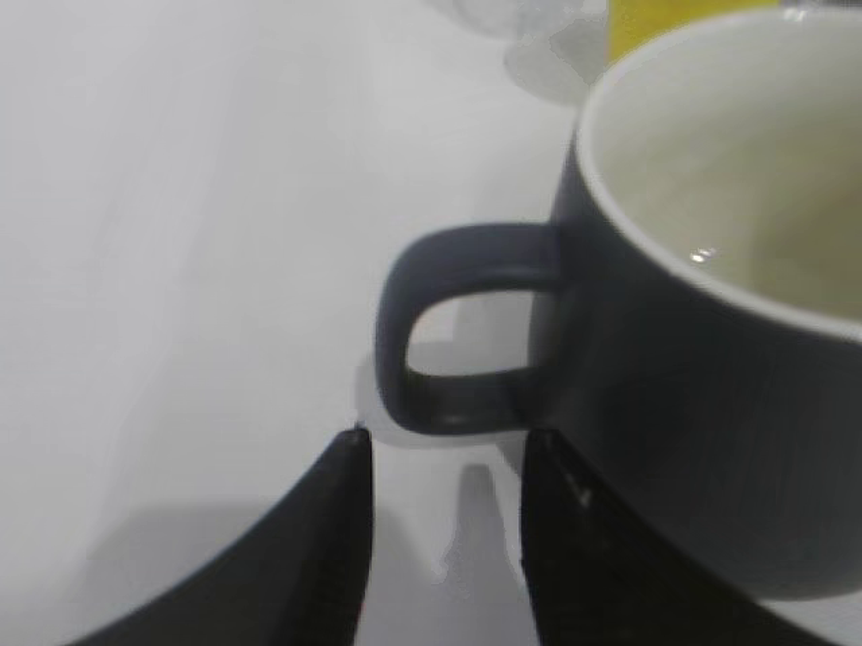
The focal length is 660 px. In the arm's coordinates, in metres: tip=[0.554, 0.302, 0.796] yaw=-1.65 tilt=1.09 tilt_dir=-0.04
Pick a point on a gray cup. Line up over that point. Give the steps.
Gray cup: pixel (701, 338)
Spot straight below the gripper: (453, 555)
Gap right in the image ≈ 0.035 m
Gap up in the image ≈ 0.000 m
Image right, in the arm's axes = (cos(yaw), sin(yaw)) = (cos(-1.65), sin(-1.65)) = (-0.079, -0.997)
Image up, in the arm's axes = (-sin(yaw), cos(yaw)) = (0.997, -0.079)
Move = gap right × image right + gap up × image up = 0.035 × (-0.079, -0.997) + 0.000 × (0.997, -0.079) = (-0.003, -0.035) m
Goal = tip + move = (0.554, 0.302) + (-0.003, -0.035) = (0.551, 0.267) m
Length of the move = √((-0.003)² + (-0.035)²) = 0.035 m
Lined up before moving (within 0.02 m)? 0.035 ≥ 0.02, so no
